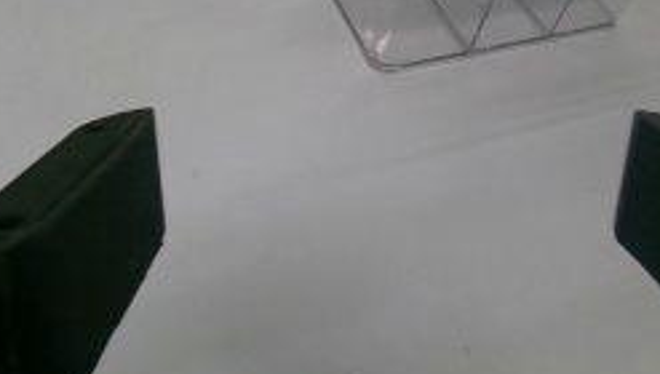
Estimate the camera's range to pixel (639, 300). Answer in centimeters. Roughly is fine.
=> 18 centimeters
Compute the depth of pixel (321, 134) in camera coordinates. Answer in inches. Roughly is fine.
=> 8 inches
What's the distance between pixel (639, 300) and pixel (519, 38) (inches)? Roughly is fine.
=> 5 inches
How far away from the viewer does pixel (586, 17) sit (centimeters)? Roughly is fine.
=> 24 centimeters
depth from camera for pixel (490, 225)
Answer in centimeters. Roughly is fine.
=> 19 centimeters
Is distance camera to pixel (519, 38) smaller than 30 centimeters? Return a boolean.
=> True
